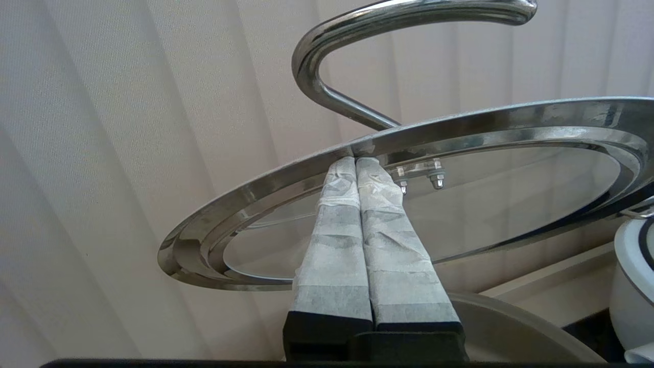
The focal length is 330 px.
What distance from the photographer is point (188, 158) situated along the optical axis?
0.311 meters

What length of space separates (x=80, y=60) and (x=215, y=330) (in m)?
0.307

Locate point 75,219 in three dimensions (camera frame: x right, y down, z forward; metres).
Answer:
(-0.234, 0.028, 0.302)

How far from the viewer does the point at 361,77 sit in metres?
0.328

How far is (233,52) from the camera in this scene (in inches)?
11.40

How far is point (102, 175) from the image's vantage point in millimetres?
295

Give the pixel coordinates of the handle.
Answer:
(388, 15)

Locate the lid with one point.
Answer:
(510,204)

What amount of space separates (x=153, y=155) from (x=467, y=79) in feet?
1.090

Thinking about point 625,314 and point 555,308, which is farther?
point 555,308

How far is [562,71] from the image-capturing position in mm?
393

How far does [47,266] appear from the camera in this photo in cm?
31.1

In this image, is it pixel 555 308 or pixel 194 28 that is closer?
pixel 194 28

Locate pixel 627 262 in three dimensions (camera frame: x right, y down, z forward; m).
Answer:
(0.289, 0.071, 0.316)

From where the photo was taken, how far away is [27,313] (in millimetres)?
321

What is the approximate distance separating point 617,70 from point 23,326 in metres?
0.734

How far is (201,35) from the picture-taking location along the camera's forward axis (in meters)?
0.278

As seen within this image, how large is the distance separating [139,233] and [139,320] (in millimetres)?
108

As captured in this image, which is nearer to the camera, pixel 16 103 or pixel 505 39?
pixel 16 103
